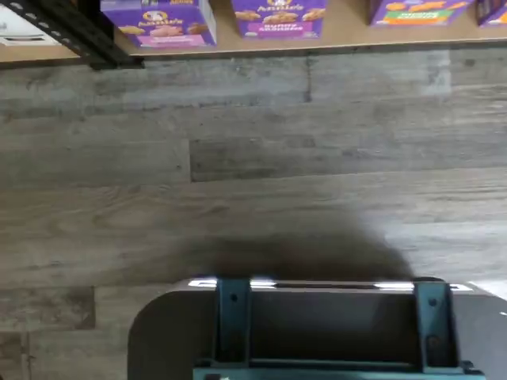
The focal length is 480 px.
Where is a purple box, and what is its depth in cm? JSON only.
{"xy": [161, 24], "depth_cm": 72.1}
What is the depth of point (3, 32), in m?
0.81
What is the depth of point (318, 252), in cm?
91.4
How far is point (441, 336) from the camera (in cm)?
55.3
